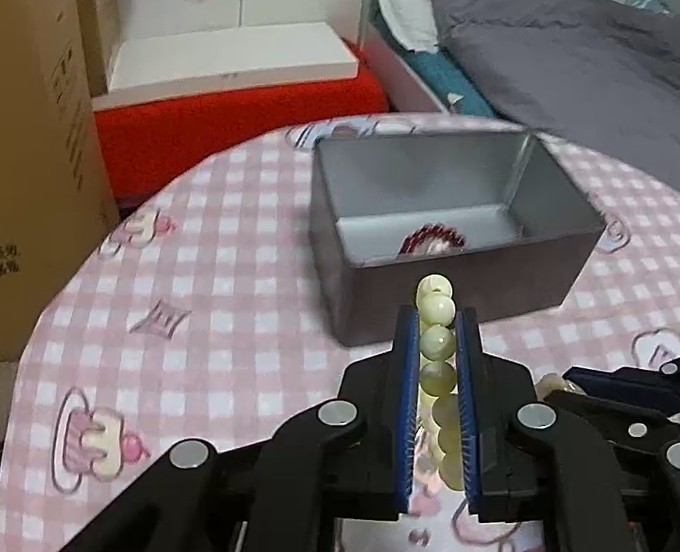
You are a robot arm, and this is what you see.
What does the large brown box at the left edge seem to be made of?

It seems to be made of cardboard.

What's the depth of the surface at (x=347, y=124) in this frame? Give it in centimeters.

37.7

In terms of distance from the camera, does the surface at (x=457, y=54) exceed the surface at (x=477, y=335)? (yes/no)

yes

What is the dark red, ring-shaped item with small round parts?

A beaded bracelet

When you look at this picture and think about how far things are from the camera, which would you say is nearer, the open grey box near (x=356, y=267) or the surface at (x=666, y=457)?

surface at (x=666, y=457)

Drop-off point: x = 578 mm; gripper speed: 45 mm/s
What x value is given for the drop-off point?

The drop-off point's x value is 578 mm.

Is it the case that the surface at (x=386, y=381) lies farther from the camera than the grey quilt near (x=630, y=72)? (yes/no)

no

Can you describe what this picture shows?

A black gripper holds a string of pale beads in front of an open rectangular container on a table with a pink and white checked cover.

